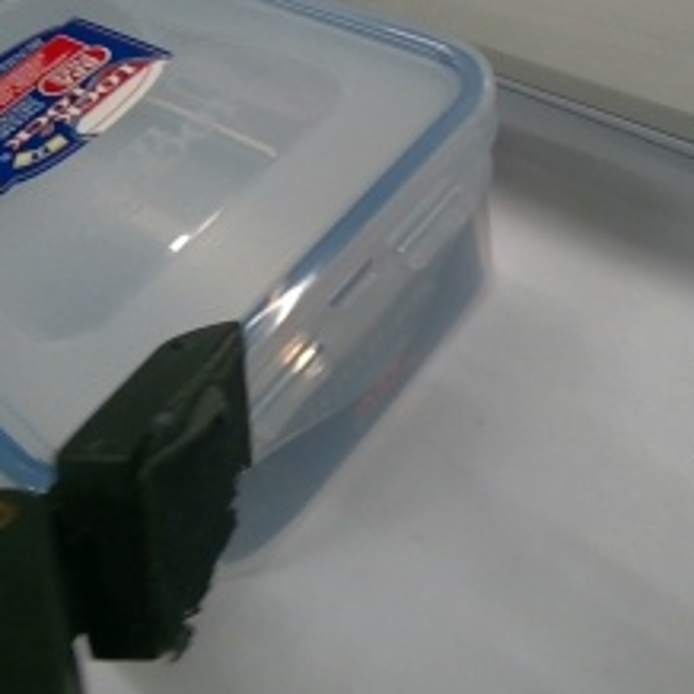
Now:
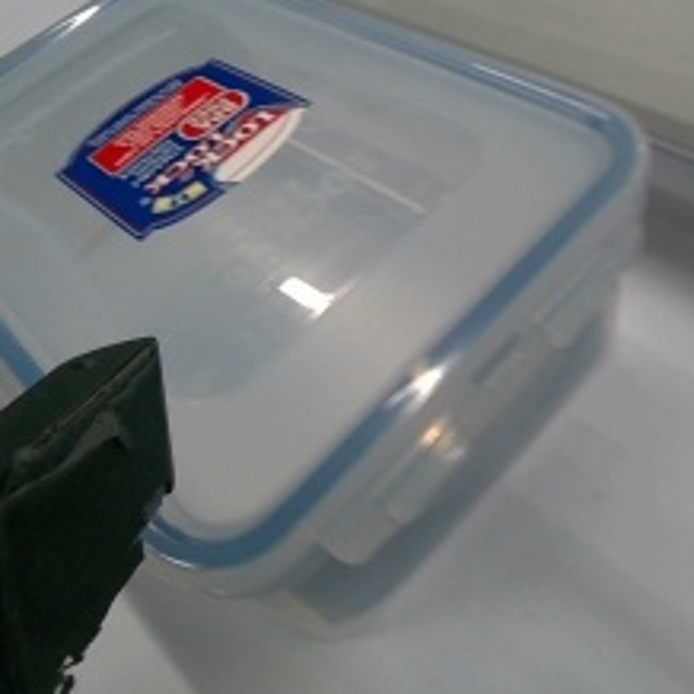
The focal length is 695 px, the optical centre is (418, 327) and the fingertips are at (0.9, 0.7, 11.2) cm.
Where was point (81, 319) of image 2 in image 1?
out of view
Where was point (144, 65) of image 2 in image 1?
[4, 26]
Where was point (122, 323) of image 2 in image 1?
out of view
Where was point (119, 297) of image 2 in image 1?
out of view
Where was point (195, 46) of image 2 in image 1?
[57, 5]
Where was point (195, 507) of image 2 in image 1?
[50, 436]
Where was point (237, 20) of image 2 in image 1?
out of view
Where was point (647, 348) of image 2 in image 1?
[525, 284]
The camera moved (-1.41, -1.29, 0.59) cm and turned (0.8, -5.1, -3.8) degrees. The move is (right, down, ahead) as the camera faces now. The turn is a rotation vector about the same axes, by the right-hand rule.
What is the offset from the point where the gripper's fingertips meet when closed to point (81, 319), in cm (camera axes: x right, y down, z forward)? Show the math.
In image 1: out of view, so can't triangulate
Estimated depth ≈ 14.6 cm
Right of the camera = (x - centre x) × depth / focal length = (81 - 418) × 14.6 / 695 = -7.1 cm
Down from the camera = (y - centre y) × depth / focal length = (319 - 327) × 14.6 / 695 = -0.2 cm
Offset = (right, down, depth) - fingertips = (-7.1, -0.2, 14.6) - (0.9, 0.7, 11.2) = (-8.0, -0.9, 3.4) cm
Would the fingertips close on that exact spot? no
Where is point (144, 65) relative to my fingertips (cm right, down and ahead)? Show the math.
In image 1: (4, 26)
Lens distortion: small, but the parallax is too slight for a reliable depth
Estimated depth ≈ 19.3 cm
Right of the camera = (x - centre x) × depth / focal length = (144 - 418) × 19.3 / 695 = -7.6 cm
Down from the camera = (y - centre y) × depth / focal length = (65 - 327) × 19.3 / 695 = -7.3 cm
Offset = (right, down, depth) - fingertips = (-7.6, -7.3, 19.3) - (0.9, 0.7, 11.2) = (-8.5, -8.0, 8.1) cm
Would the fingertips close on that exact spot? no
